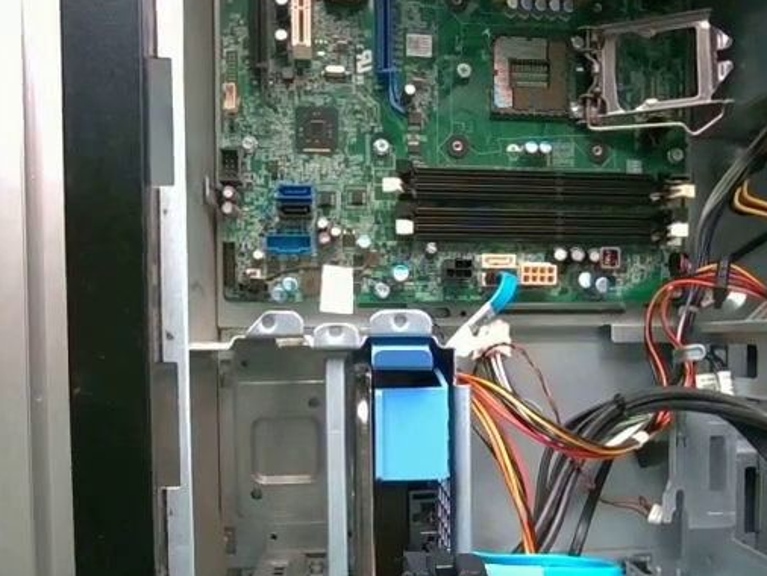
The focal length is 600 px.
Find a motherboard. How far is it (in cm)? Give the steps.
Pixel: (410, 146)
Edges: (219, 146), (684, 146)
Size in pixels = 684 − 219 = 465 px
Real size ≈ 24.9 cm
Distance = focal length × real size / size in pixels = 600 × 24.9 / 465 = 32.1 cm
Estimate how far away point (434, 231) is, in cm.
30.8
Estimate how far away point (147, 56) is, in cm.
14.8
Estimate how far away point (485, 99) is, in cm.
31.7
